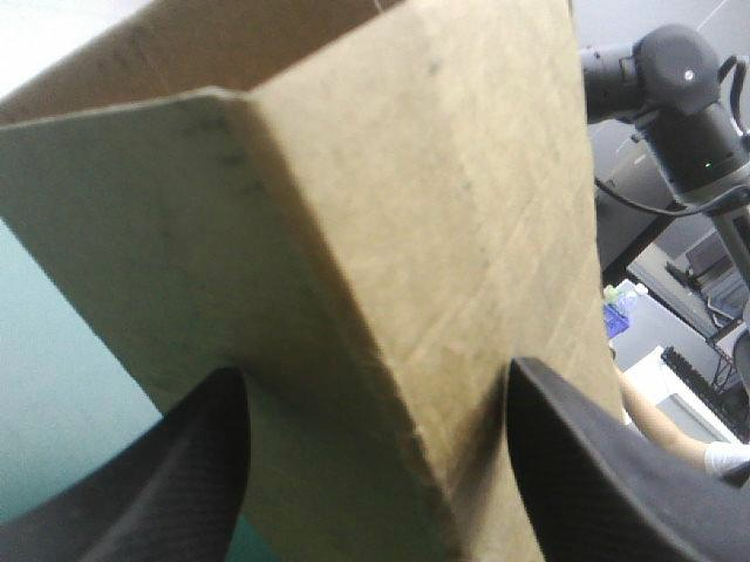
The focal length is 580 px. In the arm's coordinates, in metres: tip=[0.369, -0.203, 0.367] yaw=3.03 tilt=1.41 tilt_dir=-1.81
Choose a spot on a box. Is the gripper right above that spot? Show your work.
Box: at (387, 234)
Spot straight below the gripper: (378, 404)
Gap right in the picture ≈ -0.026 m
Gap up in the picture ≈ -0.008 m (measured parallel to the ground, though from here the point appears above the landing spot)
Picture right, in the arm's axes = (cos(yaw), sin(yaw)) = (cos(3.03), sin(3.03)) = (-0.994, 0.111)
Picture up, in the arm's axes = (-sin(yaw), cos(yaw)) = (-0.111, -0.994)
Move = gap right · picture right + gap up · picture up = -0.026 · (-0.994, 0.111) + (-0.008) · (-0.111, -0.994) = (0.027, 0.005) m
New position = tip + move = (0.369, -0.203) + (0.027, 0.005) = (0.396, -0.198) m
Distance to move = √(0.027² + 0.005²) = 0.027 m
Lined up (within 0.02 m)? 0.027 ≥ 0.02, so no
